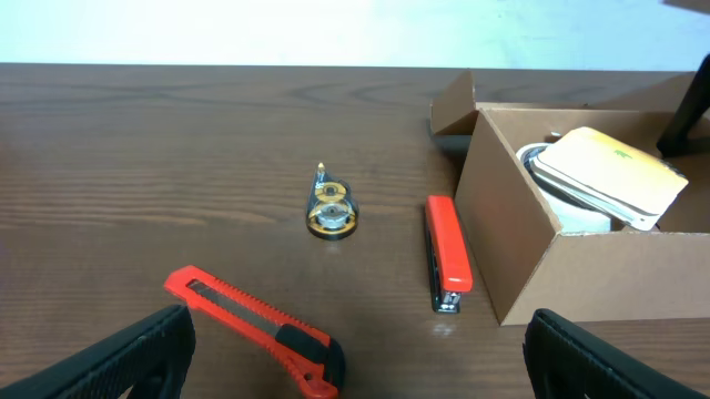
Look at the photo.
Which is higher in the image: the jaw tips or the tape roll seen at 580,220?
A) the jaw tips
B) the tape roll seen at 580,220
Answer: B) the tape roll seen at 580,220
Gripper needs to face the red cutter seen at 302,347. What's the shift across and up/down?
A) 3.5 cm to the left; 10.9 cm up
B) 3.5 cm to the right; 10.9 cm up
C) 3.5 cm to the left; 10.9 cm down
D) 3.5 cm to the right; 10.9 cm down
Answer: C) 3.5 cm to the left; 10.9 cm down
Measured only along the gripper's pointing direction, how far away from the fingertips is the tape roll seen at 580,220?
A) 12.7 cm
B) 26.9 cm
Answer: A) 12.7 cm
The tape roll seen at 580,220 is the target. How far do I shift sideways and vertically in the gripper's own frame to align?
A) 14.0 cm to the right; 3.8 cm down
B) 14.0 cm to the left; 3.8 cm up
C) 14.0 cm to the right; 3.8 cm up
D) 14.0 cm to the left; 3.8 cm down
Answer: A) 14.0 cm to the right; 3.8 cm down
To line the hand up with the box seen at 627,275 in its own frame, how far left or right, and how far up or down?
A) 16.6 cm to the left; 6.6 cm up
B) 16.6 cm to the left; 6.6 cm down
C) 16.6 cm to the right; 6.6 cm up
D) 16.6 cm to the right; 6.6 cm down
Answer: D) 16.6 cm to the right; 6.6 cm down
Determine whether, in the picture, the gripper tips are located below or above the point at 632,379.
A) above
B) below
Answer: A) above
